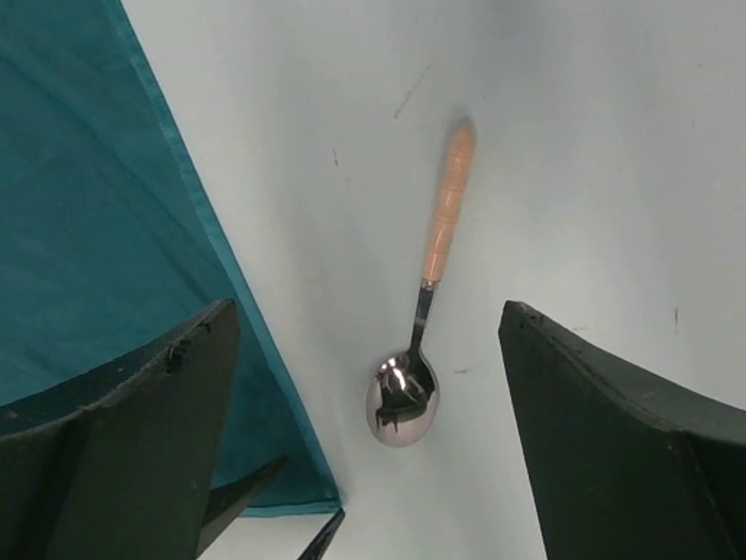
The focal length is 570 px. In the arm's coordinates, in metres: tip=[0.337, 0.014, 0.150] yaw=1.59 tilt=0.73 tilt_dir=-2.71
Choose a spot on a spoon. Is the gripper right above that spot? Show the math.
Spoon: at (403, 393)
Where the gripper would land: (467, 219)
Error right in the image ~ -0.027 m
Error up in the image ~ -0.089 m
Image right, in the arm's axes = (cos(yaw), sin(yaw)) = (cos(1.59), sin(1.59)) = (-0.019, 1.000)
Image up, in the arm's axes = (-sin(yaw), cos(yaw)) = (-1.000, -0.019)
Move = error right * image right + error up * image up = -0.027 * (-0.019, 1.000) + (-0.089) * (-1.000, -0.019) = (0.090, -0.025) m
Goal = tip + move = (0.337, 0.014) + (0.090, -0.025) = (0.427, -0.011) m
Distance to move = sqrt(0.090**2 + (-0.025)**2) = 0.093 m
Lined up (within 0.02 m)? 0.093 >= 0.02, so no
